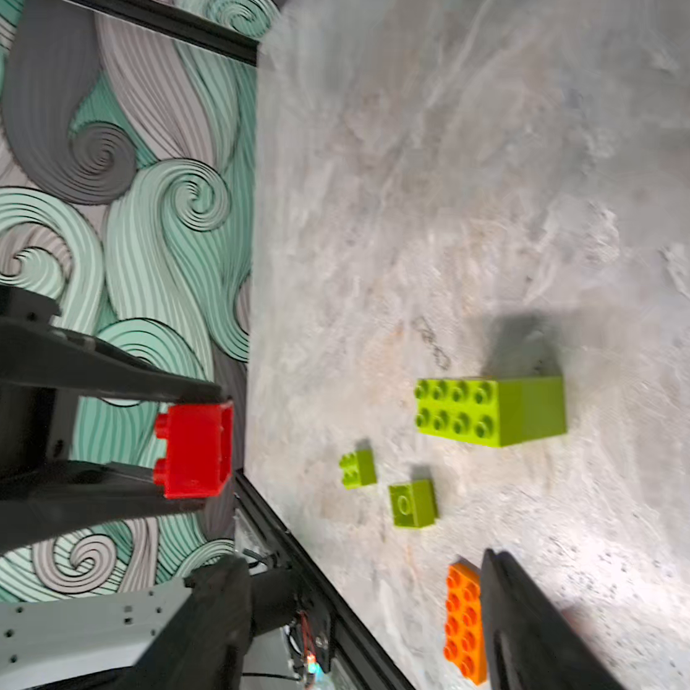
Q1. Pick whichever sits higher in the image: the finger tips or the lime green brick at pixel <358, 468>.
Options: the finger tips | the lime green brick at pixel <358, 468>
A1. the lime green brick at pixel <358, 468>

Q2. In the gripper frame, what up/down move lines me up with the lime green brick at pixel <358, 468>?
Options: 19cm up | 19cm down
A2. 19cm down

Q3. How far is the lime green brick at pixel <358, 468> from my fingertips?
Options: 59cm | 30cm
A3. 30cm

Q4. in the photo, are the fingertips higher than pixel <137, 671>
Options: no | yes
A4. yes

